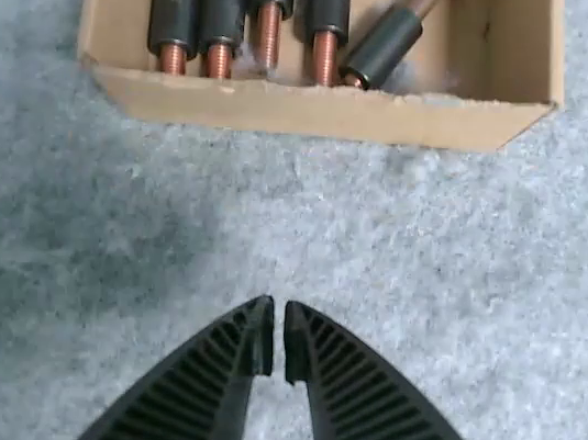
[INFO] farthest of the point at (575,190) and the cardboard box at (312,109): the point at (575,190)
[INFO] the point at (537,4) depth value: 17.4 cm
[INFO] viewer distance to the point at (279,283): 19.1 cm
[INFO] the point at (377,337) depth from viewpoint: 18.8 cm
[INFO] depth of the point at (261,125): 19.5 cm
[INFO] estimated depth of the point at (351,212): 19.9 cm
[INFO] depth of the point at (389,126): 18.4 cm
